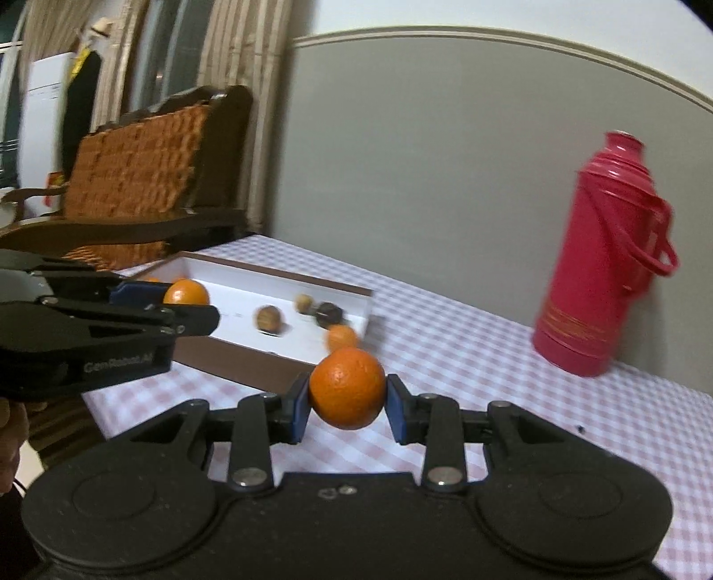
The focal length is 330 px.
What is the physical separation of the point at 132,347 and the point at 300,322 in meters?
0.336

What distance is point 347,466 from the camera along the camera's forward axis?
243 mm

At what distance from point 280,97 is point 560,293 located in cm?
80.6

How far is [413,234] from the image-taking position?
67.2cm

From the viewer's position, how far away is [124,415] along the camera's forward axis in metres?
0.239

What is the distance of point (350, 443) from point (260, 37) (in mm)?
946

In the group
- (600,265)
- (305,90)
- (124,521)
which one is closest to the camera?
(124,521)

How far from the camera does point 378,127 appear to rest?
644mm

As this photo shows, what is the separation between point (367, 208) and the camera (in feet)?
2.341

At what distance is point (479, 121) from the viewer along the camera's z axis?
529mm

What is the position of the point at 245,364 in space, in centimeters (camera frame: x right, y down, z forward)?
(-10.0, 5.8, 30.1)

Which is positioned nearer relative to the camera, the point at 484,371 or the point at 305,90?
the point at 484,371

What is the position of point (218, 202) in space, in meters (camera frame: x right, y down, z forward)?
(-0.344, -0.258, 0.781)

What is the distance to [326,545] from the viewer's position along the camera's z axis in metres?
0.040

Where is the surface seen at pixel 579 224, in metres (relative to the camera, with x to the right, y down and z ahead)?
(0.328, -0.113, 0.386)

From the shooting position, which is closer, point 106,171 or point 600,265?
point 600,265

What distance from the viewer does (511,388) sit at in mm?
369

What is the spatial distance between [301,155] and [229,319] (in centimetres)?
52.4

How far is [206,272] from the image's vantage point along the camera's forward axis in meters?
0.508

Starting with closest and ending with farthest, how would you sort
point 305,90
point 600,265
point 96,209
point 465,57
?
point 600,265
point 465,57
point 305,90
point 96,209

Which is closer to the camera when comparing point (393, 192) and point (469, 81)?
point (469, 81)

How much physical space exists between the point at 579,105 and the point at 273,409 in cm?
66.3

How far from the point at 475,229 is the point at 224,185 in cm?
61.7
